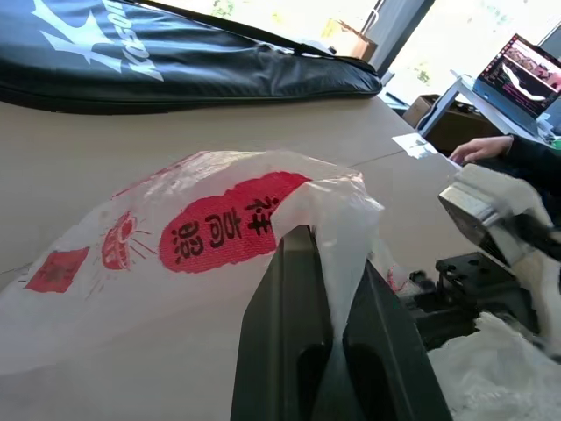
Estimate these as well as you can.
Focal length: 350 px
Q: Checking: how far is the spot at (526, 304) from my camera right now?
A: ~17.4 cm
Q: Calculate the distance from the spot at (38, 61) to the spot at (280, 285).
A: ~38.7 cm
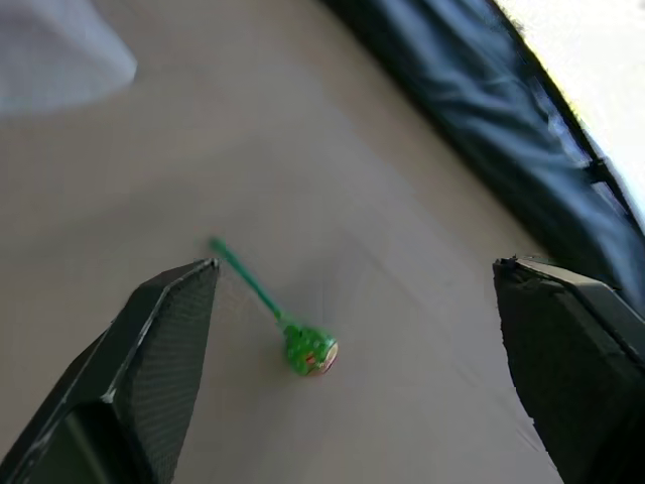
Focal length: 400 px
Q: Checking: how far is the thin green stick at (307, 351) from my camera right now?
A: ~18.9 cm
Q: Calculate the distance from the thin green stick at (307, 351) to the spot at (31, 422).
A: ~13.9 cm
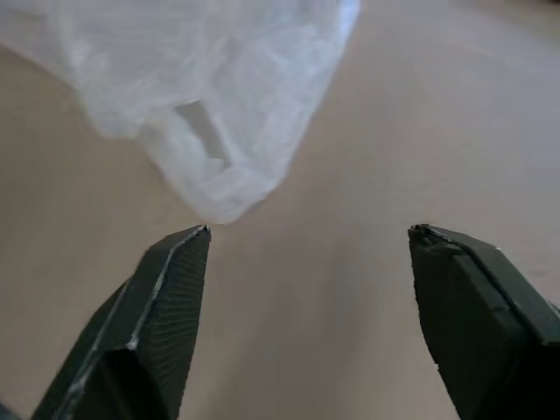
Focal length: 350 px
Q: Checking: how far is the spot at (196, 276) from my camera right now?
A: ~8.8 cm
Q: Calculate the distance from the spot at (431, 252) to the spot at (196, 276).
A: ~5.9 cm
